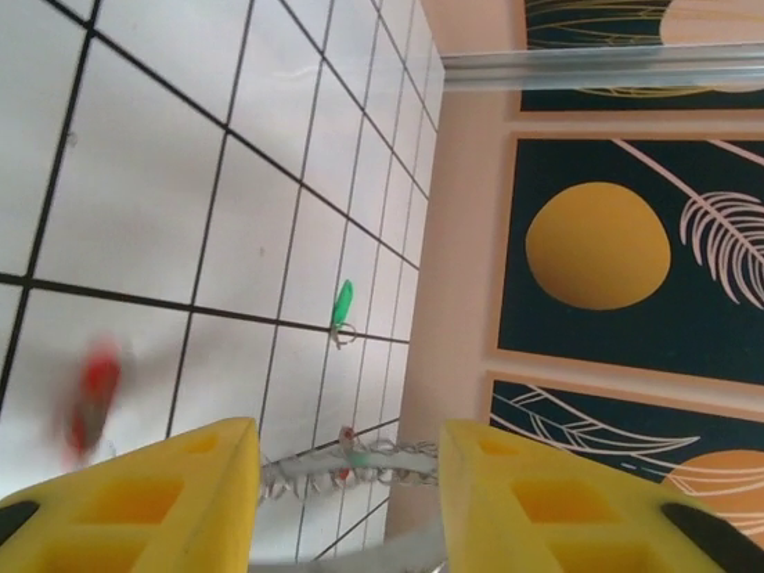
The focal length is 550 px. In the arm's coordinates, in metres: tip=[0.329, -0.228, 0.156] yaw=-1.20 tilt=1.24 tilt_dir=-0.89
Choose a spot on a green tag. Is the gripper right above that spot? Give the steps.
Green tag: at (345, 299)
Going straight down, the gripper lands: left of the picture
Offset right in the picture ~ 0.366 m
Offset up in the picture ~ -0.084 m
Picture right, in the arm's axes = (cos(yaw), sin(yaw)) = (cos(-1.20), sin(-1.20)) = (0.362, -0.932)
Picture up, in the arm's axes = (-sin(yaw), cos(yaw)) = (0.932, 0.362)
Move = offset right * picture right + offset up * picture up = 0.366 * (0.362, -0.932) + (-0.084) * (0.932, 0.362) = (0.054, -0.372) m
Target = tip + move = (0.329, -0.228) + (0.054, -0.372) = (0.383, -0.600) m
Length of the move = sqrt(0.054**2 + (-0.372)**2) = 0.376 m
Lined up (within 0.02 m)? 0.376 >= 0.02, so no
